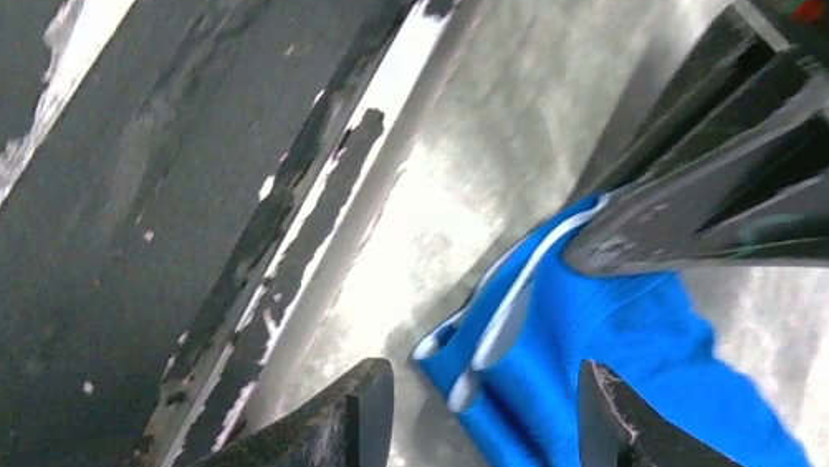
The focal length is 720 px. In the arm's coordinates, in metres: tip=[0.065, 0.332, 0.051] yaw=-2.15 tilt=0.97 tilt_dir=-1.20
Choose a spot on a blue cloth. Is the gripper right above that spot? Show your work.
Blue cloth: at (545, 318)
Spot straight below the gripper: (377, 345)
Gap right in the picture ≈ 0.044 m
Gap up in the picture ≈ 0.005 m
Picture right, in the arm's axes = (cos(yaw), sin(yaw)) = (cos(-2.15), sin(-2.15)) = (-0.547, -0.837)
Picture up, in the arm's axes = (-sin(yaw), cos(yaw)) = (0.837, -0.547)
Move = gap right * picture right + gap up * picture up = 0.044 * (-0.547, -0.837) + 0.005 * (0.837, -0.547) = (-0.020, -0.040) m
Goal = tip + move = (0.065, 0.332) + (-0.020, -0.040) = (0.045, 0.292) m
Distance to move = sqrt((-0.020)^2 + (-0.040)^2) = 0.045 m
Lined up (within 0.02 m)? 0.045 >= 0.02, so no
